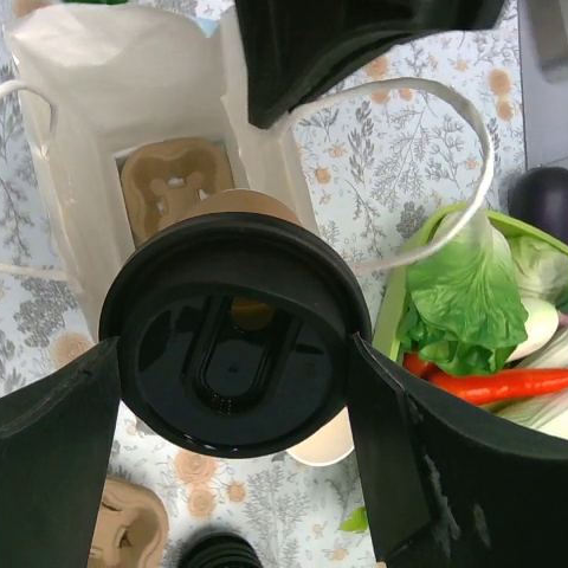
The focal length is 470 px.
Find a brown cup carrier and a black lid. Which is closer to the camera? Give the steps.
Brown cup carrier: pixel (129, 539), depth ≈ 43.4 cm
Black lid: pixel (224, 387), depth ≈ 15.0 cm
Compare the depths: 15.0 < 43.4
Closer to the camera: black lid
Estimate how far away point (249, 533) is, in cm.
50.0
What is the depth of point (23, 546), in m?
0.080
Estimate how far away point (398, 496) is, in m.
0.099
